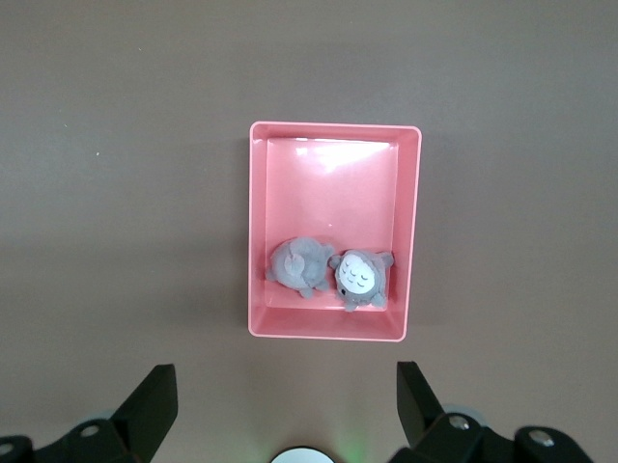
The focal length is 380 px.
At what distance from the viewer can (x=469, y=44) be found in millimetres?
588

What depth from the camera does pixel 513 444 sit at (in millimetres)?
101

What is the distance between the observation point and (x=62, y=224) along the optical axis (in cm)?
65.3

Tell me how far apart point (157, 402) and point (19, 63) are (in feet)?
2.378

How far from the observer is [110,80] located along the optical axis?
61.1 centimetres

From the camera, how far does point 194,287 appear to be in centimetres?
66.7

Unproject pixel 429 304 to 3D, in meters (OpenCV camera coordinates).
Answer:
(0.209, 0.127, 0.662)

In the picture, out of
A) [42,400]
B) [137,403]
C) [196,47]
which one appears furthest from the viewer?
[42,400]

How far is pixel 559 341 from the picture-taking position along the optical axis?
0.667 m

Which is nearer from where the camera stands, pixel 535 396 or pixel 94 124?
pixel 94 124

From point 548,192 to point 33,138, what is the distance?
0.878 m

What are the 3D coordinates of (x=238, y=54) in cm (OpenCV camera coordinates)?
(-11.7, -28.8, 60.0)

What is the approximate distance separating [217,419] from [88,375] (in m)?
0.258

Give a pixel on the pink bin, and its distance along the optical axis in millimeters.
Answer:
(259,231), 602 millimeters

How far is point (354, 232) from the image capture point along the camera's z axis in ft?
2.117

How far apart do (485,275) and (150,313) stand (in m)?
0.603

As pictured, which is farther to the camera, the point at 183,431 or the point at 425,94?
the point at 183,431

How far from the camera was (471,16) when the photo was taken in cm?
58.1
